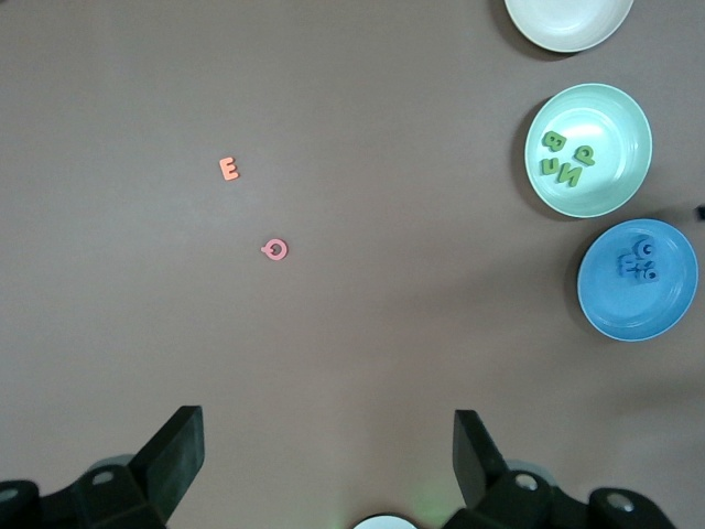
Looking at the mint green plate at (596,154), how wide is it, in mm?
about 193 millimeters
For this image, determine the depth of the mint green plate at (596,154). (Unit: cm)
about 66 centimeters
